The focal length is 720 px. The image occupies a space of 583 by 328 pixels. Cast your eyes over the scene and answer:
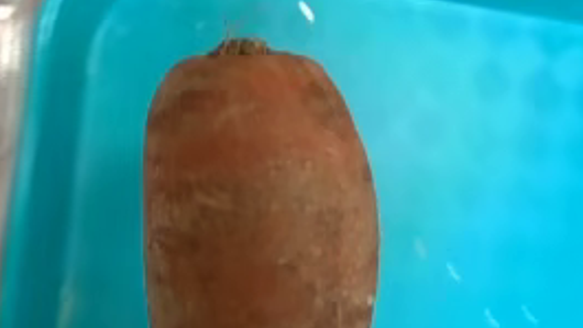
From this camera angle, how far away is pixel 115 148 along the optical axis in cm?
23.1

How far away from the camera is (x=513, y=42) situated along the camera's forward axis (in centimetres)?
24.2

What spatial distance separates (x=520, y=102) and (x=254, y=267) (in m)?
0.187

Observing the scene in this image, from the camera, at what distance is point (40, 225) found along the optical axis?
0.224 m

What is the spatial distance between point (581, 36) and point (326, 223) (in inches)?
7.69

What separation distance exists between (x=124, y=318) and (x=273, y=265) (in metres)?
0.171

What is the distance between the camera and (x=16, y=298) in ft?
0.725

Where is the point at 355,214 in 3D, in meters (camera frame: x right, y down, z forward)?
(0.007, 0.006, 0.083)

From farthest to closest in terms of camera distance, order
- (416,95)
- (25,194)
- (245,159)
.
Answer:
(416,95)
(25,194)
(245,159)

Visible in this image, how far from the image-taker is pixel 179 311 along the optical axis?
0.261 feet

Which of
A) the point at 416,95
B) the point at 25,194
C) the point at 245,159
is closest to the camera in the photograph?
the point at 245,159

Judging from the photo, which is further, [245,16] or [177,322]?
[245,16]

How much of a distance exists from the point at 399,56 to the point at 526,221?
7.1cm

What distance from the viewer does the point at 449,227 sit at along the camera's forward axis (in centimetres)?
24.3

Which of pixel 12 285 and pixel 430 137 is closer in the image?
pixel 12 285

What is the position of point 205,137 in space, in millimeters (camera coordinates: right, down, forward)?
(-9, -3, 77)

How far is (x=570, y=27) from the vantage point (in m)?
0.244

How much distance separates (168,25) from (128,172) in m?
0.049

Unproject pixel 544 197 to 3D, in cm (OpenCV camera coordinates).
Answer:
(8.5, 1.1, 24.5)

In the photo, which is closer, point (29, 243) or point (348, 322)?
point (348, 322)

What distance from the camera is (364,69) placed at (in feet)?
0.780

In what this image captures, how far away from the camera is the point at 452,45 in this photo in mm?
240

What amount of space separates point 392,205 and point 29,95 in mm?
121
